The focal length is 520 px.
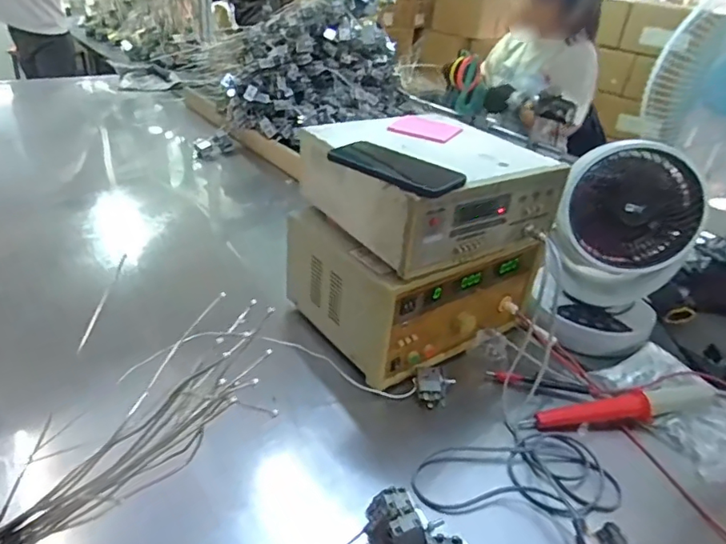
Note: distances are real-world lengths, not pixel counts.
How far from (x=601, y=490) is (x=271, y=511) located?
404mm

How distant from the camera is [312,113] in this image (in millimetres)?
1430

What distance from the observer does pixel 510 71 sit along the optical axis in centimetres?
190.8

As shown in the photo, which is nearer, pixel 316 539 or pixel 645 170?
pixel 316 539

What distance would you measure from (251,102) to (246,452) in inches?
39.51

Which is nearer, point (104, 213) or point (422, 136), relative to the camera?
point (422, 136)

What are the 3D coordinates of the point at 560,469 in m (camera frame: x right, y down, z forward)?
(0.239, 0.240, 0.648)

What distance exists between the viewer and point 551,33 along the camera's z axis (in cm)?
181.0

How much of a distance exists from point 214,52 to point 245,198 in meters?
0.638

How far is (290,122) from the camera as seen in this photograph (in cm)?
142.8

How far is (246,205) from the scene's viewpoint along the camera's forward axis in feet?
5.041

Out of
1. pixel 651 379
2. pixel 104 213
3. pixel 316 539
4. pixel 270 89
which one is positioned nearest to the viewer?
pixel 316 539

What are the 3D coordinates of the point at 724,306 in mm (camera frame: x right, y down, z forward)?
(672, 65, 1008)

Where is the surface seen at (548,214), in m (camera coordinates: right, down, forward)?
(0.262, -0.081, 0.755)

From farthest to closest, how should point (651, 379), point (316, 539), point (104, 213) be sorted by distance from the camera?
point (104, 213)
point (651, 379)
point (316, 539)

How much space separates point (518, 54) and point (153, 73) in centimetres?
136.6

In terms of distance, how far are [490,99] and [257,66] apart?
3.014 ft

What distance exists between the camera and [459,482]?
0.660m

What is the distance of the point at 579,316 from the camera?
846 mm

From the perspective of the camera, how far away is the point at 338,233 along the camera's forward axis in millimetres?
733

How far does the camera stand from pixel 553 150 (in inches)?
66.07

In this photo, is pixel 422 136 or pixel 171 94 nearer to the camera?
pixel 422 136

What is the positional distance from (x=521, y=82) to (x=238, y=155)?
3.387ft
